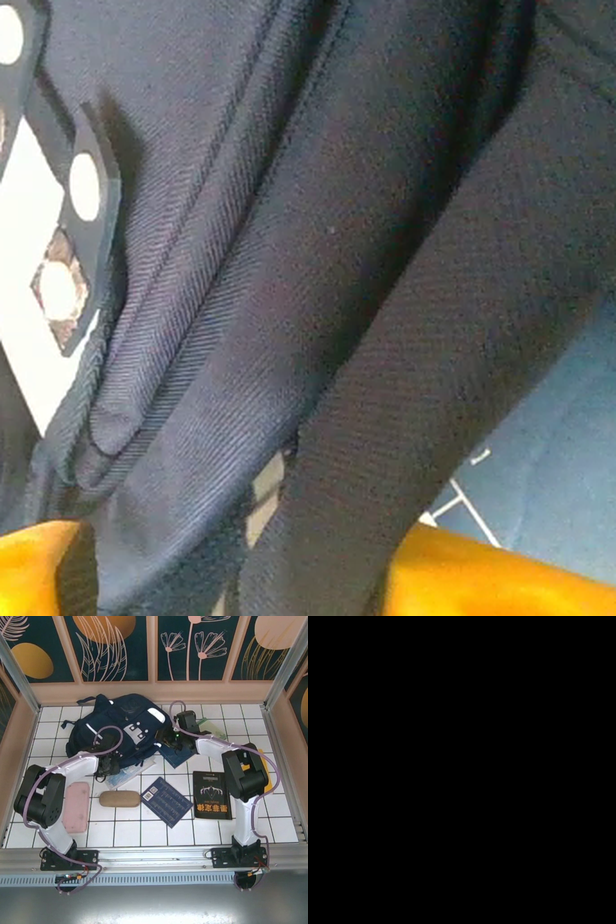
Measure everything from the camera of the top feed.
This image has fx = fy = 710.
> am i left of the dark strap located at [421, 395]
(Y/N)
Y
